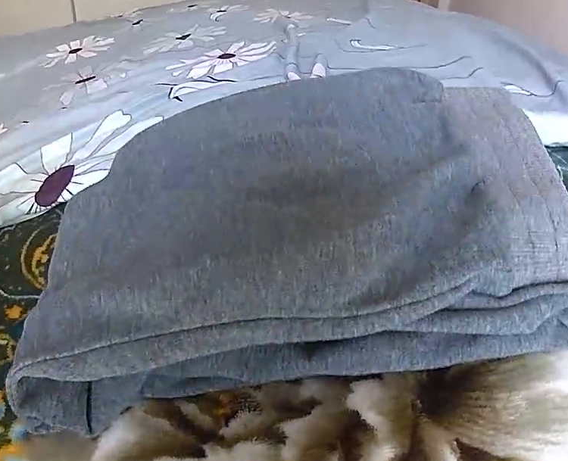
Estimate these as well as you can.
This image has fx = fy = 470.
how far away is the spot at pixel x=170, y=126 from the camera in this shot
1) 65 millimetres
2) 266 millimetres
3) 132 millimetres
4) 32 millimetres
2) 266 millimetres
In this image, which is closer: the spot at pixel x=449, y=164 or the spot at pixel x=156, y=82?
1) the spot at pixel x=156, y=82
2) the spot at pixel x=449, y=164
2) the spot at pixel x=449, y=164
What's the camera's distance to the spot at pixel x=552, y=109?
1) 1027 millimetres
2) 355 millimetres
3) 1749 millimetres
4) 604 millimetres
2) 355 millimetres
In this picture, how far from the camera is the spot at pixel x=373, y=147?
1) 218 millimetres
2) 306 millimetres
1) 218 millimetres
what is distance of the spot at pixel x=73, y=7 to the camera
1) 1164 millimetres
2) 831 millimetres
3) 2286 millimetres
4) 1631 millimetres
4) 1631 millimetres
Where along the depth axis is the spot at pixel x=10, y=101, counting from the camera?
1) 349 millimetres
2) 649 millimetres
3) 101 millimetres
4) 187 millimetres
2) 649 millimetres
